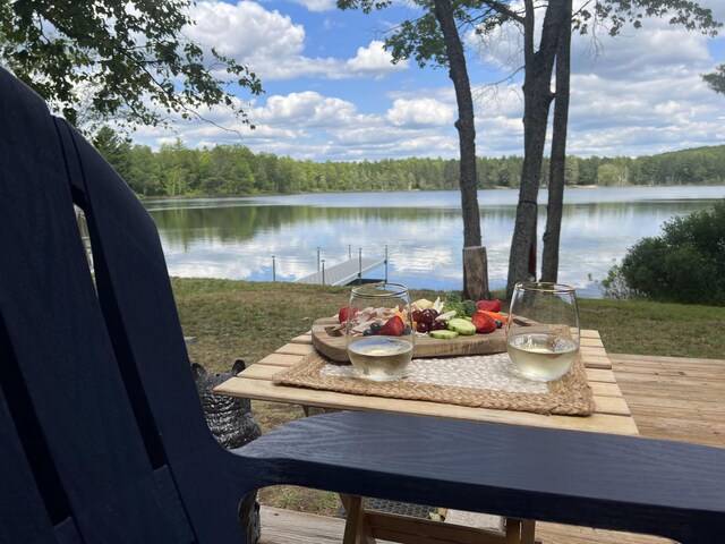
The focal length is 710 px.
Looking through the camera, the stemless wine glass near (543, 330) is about 91.3 centimetres away.
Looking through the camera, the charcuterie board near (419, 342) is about 97.1 centimetres away.
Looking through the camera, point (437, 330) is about 98.7 centimetres away.
